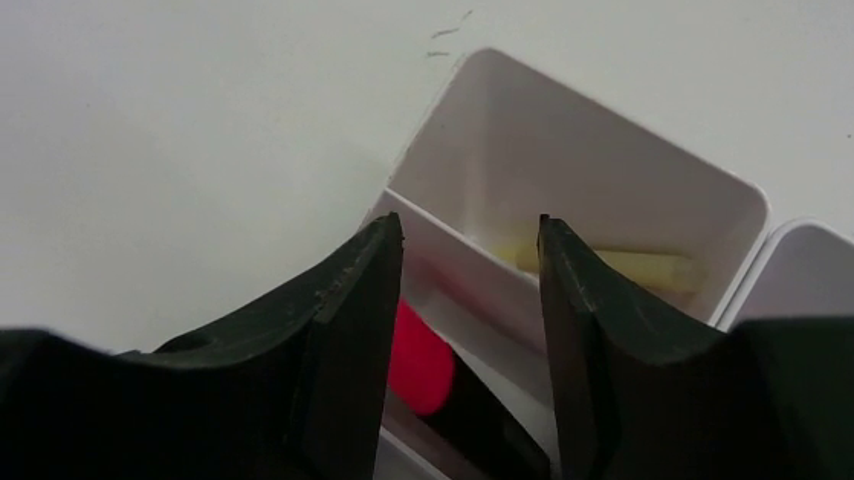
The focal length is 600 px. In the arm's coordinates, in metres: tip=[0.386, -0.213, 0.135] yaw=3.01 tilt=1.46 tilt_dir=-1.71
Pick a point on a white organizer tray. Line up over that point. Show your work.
White organizer tray: at (511, 147)
Going straight down, the gripper lands at: (463, 258)
Offset right in the picture ~ 0.015 m
Offset up in the picture ~ 0.047 m
Picture right, in the arm's axes = (cos(yaw), sin(yaw)) = (cos(3.01), sin(3.01)) = (-0.991, 0.131)
Picture up, in the arm's axes = (-sin(yaw), cos(yaw)) = (-0.131, -0.991)
Move = offset right * picture right + offset up * picture up = 0.015 * (-0.991, 0.131) + 0.047 * (-0.131, -0.991) = (-0.021, -0.045) m
Goal = tip + move = (0.386, -0.213) + (-0.021, -0.045) = (0.365, -0.258) m
Distance to move = sqrt((-0.021)**2 + (-0.045)**2) = 0.050 m
Lined up before the move (within 0.02 m)? 0.050 >= 0.02, so no
